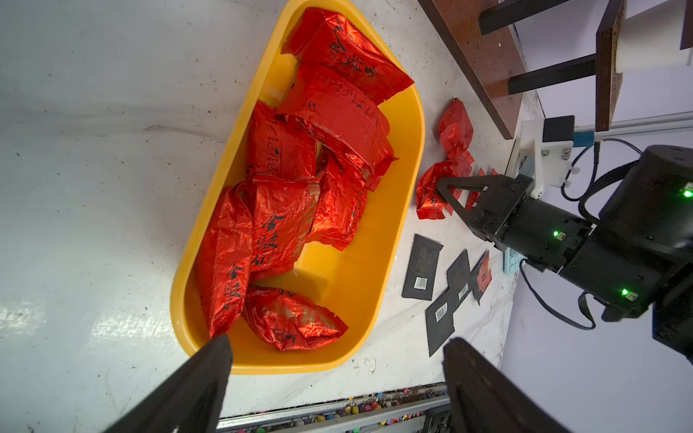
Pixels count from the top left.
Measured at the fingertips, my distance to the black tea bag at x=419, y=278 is thirty-one centimetres.
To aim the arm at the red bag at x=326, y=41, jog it one centimetre left and eleven centimetres up.
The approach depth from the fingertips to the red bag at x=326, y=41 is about sixteen centimetres.
